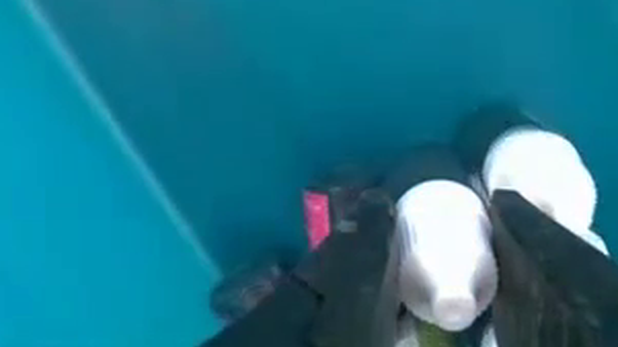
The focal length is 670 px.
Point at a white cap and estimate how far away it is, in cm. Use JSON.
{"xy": [530, 163], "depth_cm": 11.7}
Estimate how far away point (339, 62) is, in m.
0.14
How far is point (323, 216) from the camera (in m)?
0.13
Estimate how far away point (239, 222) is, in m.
0.15
